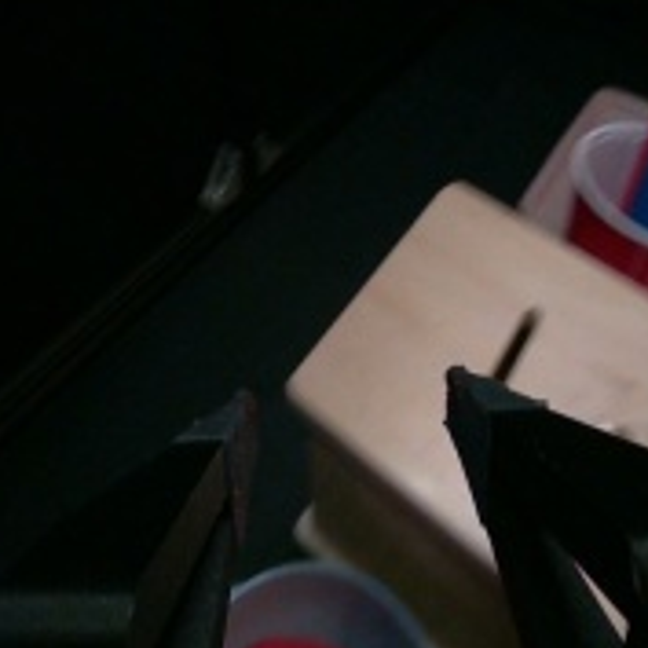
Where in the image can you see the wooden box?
(459, 298)

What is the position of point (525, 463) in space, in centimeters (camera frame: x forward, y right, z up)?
(10.3, 3.6, -1.9)

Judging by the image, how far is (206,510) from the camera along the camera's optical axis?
0.104m

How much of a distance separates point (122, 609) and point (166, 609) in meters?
0.014

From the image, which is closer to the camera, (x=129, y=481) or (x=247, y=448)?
(x=129, y=481)

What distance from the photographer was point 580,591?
0.360 ft

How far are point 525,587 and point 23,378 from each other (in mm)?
445

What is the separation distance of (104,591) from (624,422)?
0.291 m

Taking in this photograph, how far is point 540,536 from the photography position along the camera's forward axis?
11.4cm

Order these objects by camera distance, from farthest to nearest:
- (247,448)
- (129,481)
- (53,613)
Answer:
(247,448)
(129,481)
(53,613)

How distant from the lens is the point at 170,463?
105 millimetres

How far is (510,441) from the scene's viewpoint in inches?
4.26

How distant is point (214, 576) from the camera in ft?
0.379

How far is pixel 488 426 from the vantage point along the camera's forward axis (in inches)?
4.65

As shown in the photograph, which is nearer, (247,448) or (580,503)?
(580,503)

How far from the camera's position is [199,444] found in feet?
0.371

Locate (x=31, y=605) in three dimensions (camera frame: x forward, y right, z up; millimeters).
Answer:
(73, -37, -27)
